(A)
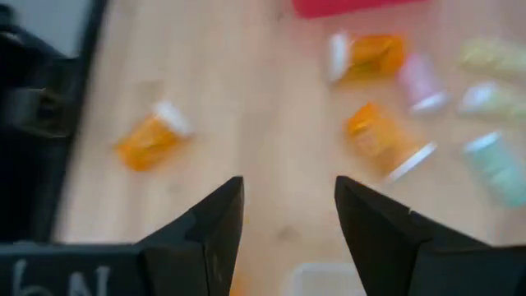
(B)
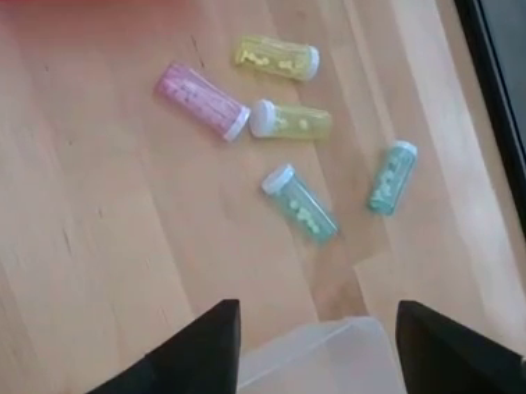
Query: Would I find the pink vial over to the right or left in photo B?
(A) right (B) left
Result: (B)
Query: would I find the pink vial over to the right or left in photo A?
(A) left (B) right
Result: (B)
